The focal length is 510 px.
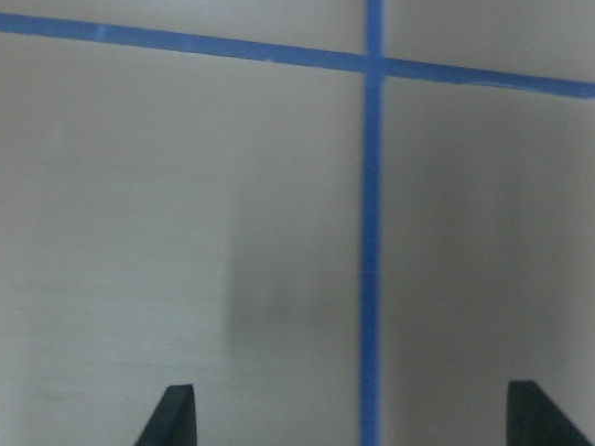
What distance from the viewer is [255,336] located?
0.252 metres

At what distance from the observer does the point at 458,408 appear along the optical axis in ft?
0.850

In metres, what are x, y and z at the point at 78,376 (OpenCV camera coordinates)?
(-0.102, 0.072, 0.242)

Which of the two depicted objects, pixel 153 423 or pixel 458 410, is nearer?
pixel 153 423

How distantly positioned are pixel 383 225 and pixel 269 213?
0.196 feet

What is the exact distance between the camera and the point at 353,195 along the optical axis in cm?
26.5

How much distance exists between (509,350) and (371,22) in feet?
0.620

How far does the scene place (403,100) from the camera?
0.896 ft

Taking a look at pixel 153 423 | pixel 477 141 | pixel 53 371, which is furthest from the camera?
pixel 477 141

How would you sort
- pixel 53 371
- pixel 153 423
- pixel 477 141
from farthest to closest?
pixel 477 141 > pixel 53 371 > pixel 153 423

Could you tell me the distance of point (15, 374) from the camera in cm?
24.0

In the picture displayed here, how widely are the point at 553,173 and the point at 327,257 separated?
134 mm

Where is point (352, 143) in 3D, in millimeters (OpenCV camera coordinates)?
(29, -42, 268)

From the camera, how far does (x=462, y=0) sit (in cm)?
28.2

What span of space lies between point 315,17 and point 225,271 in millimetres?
143

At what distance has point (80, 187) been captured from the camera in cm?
25.1

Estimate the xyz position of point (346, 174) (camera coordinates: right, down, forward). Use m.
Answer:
(0.026, -0.025, 0.265)

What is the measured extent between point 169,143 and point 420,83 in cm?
13.7

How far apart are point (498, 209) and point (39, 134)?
23.8cm

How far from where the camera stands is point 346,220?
0.863 feet

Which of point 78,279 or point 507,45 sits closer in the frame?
point 78,279

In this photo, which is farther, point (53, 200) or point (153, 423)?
point (53, 200)

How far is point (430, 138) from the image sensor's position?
0.893 ft
